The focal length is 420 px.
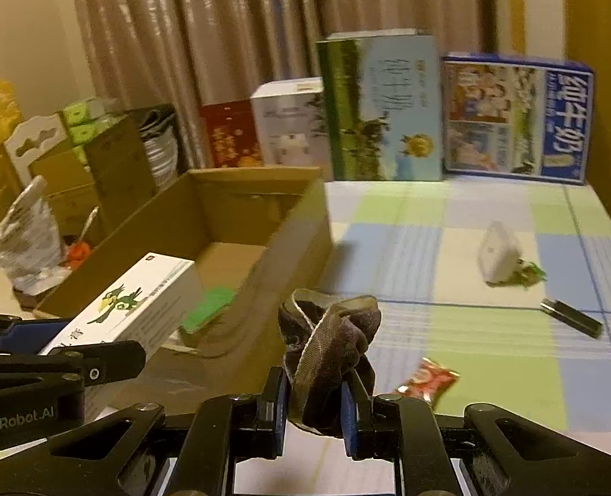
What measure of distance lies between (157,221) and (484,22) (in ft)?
4.70

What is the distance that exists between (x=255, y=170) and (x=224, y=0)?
53.81 inches

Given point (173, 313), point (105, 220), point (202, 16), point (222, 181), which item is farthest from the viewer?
point (202, 16)

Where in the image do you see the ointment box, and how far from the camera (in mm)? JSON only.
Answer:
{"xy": [131, 301], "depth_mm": 210}

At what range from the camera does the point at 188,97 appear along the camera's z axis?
5.777 ft

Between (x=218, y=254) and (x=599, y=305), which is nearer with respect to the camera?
(x=599, y=305)

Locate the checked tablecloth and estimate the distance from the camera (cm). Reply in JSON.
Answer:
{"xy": [483, 327], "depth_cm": 45.2}

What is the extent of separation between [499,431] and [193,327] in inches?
11.88

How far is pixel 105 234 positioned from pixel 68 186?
21.1 cm

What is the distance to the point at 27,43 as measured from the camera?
5.041 feet

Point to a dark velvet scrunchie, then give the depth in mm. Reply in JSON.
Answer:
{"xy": [328, 338], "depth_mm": 132}

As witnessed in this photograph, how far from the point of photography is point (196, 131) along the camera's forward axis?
1.84 m

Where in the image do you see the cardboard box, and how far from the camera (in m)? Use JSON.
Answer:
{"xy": [251, 208], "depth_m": 0.625}

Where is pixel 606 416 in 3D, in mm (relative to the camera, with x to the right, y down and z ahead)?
(295, 160, 312)

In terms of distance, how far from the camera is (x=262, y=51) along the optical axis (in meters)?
1.63

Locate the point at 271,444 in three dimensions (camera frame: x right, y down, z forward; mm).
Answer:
(-8, 44, 87)

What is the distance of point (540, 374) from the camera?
0.38 meters

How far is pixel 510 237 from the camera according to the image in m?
0.49

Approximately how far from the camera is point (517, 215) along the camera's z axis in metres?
0.64

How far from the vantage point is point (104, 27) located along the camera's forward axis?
1736 millimetres

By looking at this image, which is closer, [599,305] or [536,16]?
[599,305]
